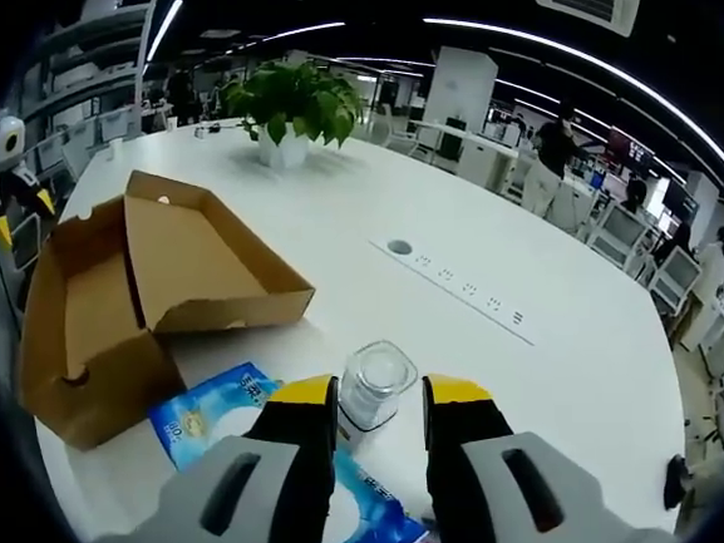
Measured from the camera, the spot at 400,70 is 4.67 m away.
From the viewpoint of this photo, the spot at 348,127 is 0.59 m away.
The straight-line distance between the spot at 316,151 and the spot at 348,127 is 0.27 m.
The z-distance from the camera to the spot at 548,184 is 1.93 m.
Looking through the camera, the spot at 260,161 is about 0.68 m away.
